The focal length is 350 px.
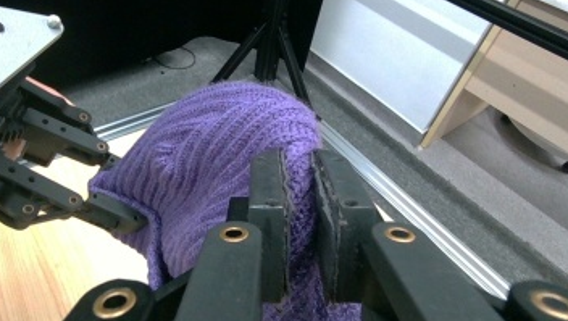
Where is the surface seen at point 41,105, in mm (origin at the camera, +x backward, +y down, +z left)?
(-204, -33, 147)

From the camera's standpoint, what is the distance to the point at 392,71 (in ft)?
4.918

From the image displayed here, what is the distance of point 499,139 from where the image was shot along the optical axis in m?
1.649

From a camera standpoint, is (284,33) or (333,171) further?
(284,33)

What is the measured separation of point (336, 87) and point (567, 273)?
3.727 ft

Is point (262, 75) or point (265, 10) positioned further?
point (262, 75)

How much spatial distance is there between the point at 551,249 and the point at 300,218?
59.94 inches

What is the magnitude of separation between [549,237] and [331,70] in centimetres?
111.7

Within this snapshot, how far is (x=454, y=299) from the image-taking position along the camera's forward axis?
5.4cm

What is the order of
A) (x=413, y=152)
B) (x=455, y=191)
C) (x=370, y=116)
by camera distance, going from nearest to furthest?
(x=455, y=191) < (x=413, y=152) < (x=370, y=116)

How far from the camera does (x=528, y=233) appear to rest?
1.298 metres

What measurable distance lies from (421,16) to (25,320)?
141.4 centimetres

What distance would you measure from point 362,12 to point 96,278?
4.792 ft

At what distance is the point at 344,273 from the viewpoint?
79mm

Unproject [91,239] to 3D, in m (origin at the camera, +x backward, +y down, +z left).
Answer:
(-0.419, 0.097, 0.237)

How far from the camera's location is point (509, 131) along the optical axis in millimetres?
1704

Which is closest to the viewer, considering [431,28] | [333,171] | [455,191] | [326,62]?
[333,171]

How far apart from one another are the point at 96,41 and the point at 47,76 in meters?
0.245

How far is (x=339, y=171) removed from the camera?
0.094 meters

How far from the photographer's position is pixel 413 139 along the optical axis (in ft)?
5.011

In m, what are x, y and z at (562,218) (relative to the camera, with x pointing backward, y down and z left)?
(-1.371, 0.219, -1.050)

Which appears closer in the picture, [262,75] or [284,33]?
[284,33]

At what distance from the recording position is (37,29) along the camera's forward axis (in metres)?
0.155
